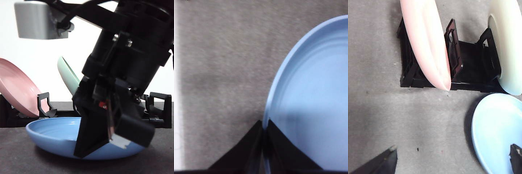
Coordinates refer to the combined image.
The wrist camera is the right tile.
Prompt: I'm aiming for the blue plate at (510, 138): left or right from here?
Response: Right.

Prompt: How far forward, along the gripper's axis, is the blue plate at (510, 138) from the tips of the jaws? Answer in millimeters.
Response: About 267 mm.

